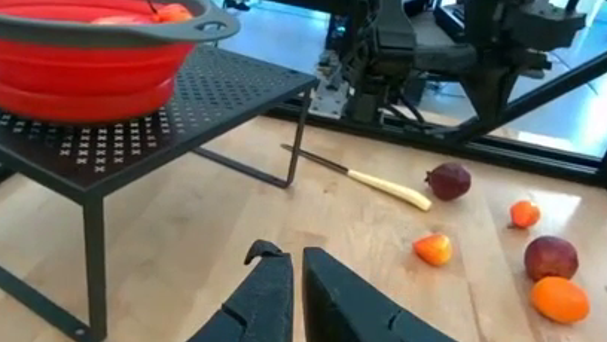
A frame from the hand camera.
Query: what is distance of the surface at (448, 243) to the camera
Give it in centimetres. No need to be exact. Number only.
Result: 49
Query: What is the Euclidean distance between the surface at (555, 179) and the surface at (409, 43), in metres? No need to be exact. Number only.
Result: 0.29
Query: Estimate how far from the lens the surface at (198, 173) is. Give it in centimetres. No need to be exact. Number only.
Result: 57
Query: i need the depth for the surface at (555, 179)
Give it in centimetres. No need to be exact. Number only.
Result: 73
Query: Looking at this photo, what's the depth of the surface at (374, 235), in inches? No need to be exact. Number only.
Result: 20
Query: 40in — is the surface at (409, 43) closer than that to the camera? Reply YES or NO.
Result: YES
